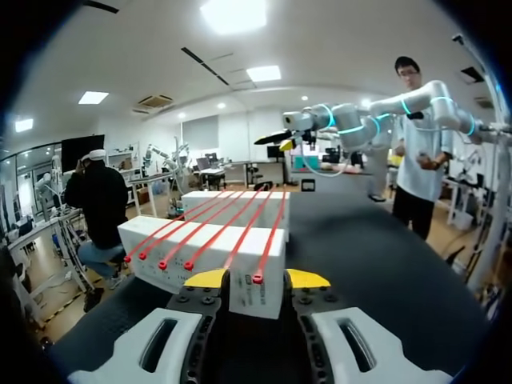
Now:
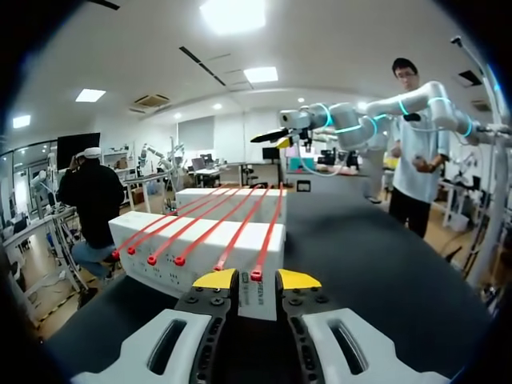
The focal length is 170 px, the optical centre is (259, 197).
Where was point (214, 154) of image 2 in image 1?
[219, 153]
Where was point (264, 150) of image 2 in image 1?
[269, 148]
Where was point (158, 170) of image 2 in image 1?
[163, 169]
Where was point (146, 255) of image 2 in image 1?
[155, 259]
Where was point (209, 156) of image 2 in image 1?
[213, 155]
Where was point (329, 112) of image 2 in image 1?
[331, 113]
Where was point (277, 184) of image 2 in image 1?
[281, 183]
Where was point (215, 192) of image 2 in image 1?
[220, 195]
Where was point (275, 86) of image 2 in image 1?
[278, 84]
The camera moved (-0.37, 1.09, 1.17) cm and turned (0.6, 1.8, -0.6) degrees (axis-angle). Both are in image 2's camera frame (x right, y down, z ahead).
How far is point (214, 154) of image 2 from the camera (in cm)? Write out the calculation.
In image 1: (219, 153)
Lens distortion: small
With the camera's turn undone = (219, 153) rotated by (-0.6, -1.8, 0.6) degrees = (214, 154)
Disparity in x = 214 - 214 = 0 px, too small to triangulate
Depth ~ 524.9 cm
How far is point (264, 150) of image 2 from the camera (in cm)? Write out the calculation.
In image 1: (269, 148)
Lens distortion: small
With the camera's turn undone = (269, 148) rotated by (-0.6, -1.8, 0.6) degrees = (264, 150)
Disparity in x = 264 - 264 = 0 px, too small to triangulate
Depth ~ 478.1 cm
